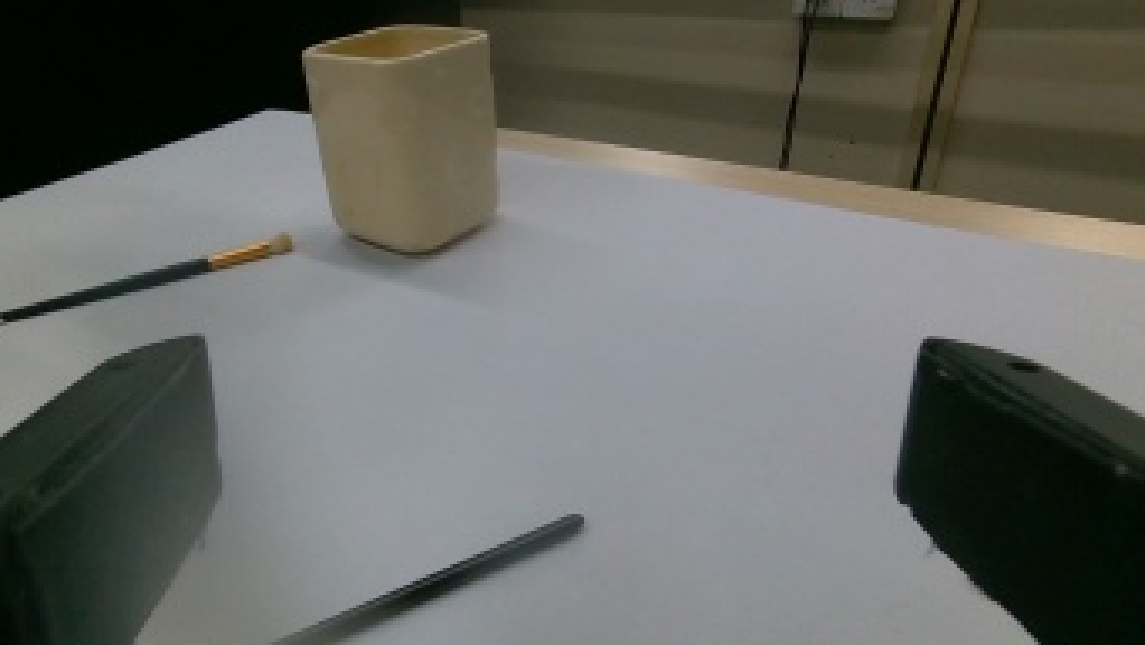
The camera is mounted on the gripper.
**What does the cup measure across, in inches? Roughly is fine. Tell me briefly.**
4 in or so.

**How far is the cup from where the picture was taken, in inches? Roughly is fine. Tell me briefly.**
The camera is 14 in from the cup.

